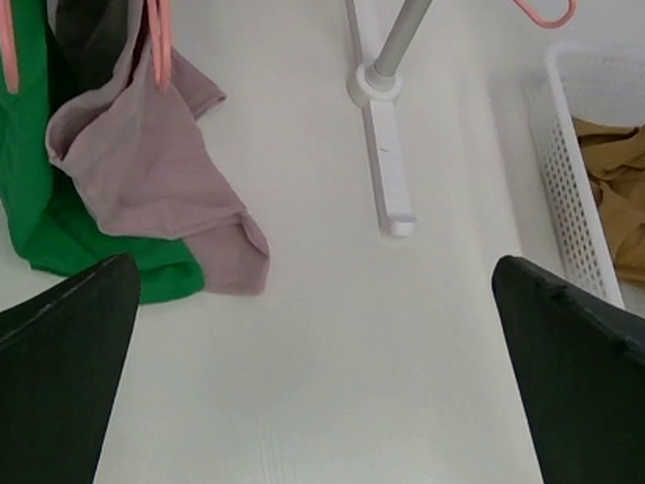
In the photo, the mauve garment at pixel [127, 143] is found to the left of the gripper.
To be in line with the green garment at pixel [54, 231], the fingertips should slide 8.9 inches to the left.
